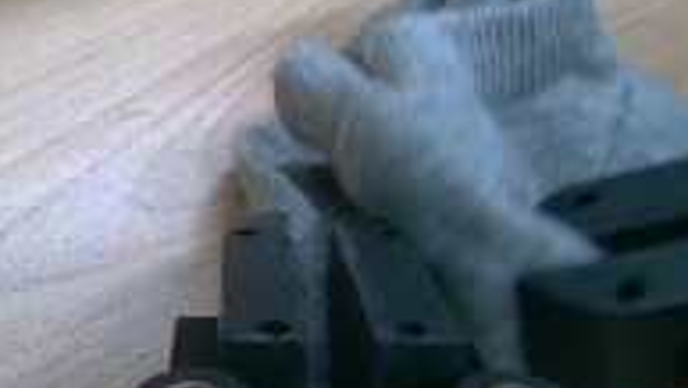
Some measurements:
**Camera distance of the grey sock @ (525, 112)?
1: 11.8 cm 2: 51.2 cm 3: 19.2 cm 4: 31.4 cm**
1: 11.8 cm

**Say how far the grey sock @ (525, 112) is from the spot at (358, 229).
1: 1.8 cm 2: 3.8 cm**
2: 3.8 cm

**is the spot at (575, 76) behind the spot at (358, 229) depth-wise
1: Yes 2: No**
1: Yes

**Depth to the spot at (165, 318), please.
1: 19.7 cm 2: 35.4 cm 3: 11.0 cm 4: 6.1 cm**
3: 11.0 cm

